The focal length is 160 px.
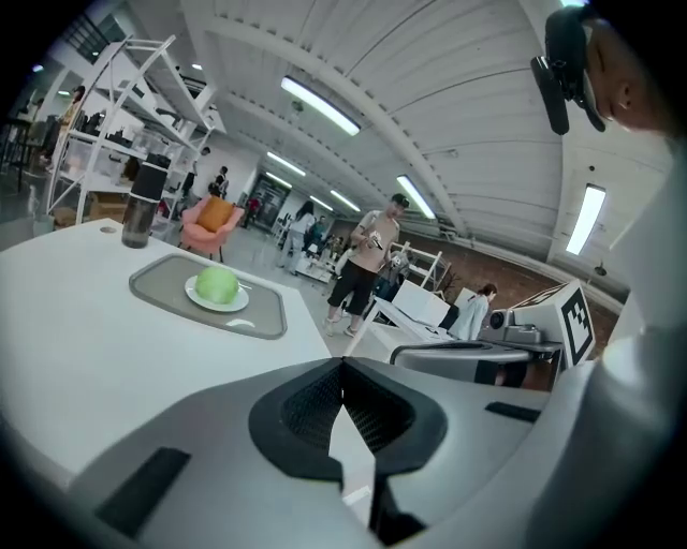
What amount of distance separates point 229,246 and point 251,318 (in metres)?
3.44

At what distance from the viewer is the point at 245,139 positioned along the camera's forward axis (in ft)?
11.87

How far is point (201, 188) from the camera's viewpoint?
3.83 m

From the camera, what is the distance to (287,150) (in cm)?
393.2

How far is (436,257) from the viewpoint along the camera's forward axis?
3.13 metres

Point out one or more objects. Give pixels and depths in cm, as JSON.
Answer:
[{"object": "tray", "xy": [264, 317], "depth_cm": 37.2}, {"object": "vegetable", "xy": [218, 284], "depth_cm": 29.7}]

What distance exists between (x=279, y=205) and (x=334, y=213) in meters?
1.96

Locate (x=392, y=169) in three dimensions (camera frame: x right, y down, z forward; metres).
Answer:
(1.027, -2.132, 2.877)

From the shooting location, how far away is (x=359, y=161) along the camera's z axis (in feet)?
10.36

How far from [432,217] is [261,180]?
527.0 cm

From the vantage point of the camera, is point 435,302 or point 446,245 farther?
point 446,245

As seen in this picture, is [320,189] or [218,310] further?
[320,189]

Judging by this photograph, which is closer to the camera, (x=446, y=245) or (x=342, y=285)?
(x=342, y=285)

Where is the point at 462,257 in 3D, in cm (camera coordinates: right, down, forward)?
(279.5, -40.0, 326.0)

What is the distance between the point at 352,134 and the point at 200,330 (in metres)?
2.66

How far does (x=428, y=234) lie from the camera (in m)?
4.05

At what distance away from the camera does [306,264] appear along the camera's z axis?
3774 millimetres

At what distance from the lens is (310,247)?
156.06 inches
